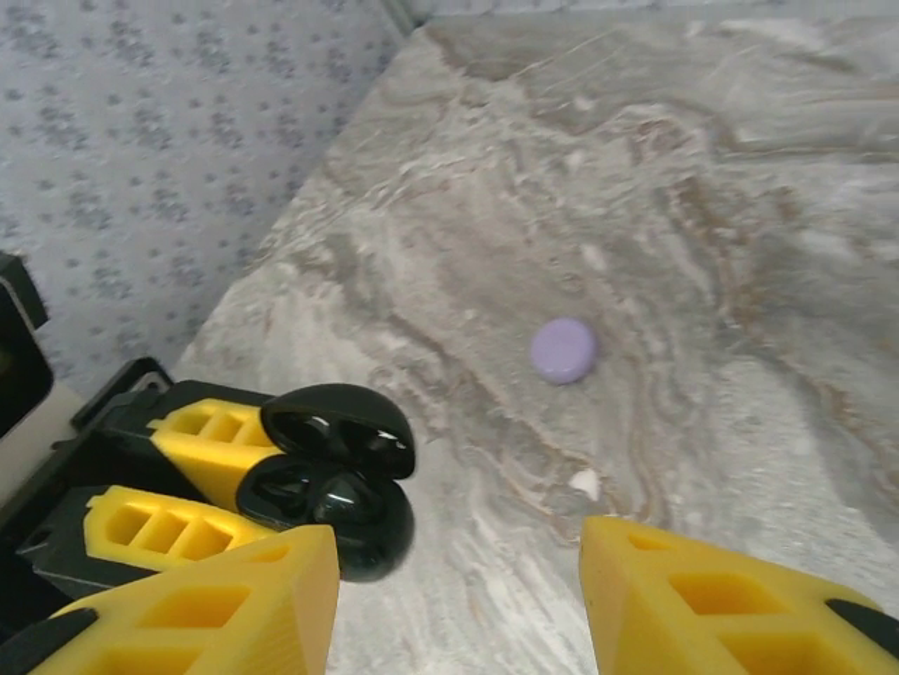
Input: After a 180-degree roll of the camera about its lens axis, is the lilac round disc pictured to the left or right of the case lid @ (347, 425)?
Output: Left
Input: If the case lid's image x-coordinate (increasing rightward) were mistakenly reported using the lilac round disc's, would the value be too large or too small?
Output: Too large
